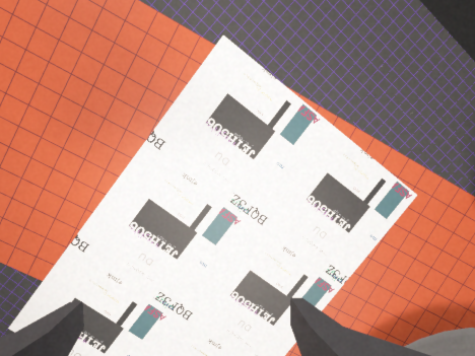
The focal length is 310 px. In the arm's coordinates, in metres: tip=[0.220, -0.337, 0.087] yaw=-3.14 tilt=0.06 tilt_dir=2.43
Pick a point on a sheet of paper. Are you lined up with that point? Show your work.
Sheet of paper: at (221, 226)
Spot straight below the gripper: (193, 216)
Error right in the picture ~ 0.024 m
Error up in the picture ~ -0.009 m
Picture right, in the arm's axes = (cos(yaw), sin(yaw)) = (cos(-3.14), sin(-3.14)) = (-1.000, -0.002)
Picture up, in the arm's axes = (-sin(yaw), cos(yaw)) = (0.002, -1.000)
Move = error right * picture right + error up * picture up = 0.024 * (-1.000, -0.002) + (-0.009) * (0.002, -1.000) = (-0.024, 0.009) m
New position = tip + move = (0.220, -0.337) + (-0.024, 0.009) = (0.196, -0.328) m
Length of the move = sqrt((-0.024)**2 + 0.009**2) = 0.026 m
Lined up (within 0.02 m)? 0.026 >= 0.02, so no
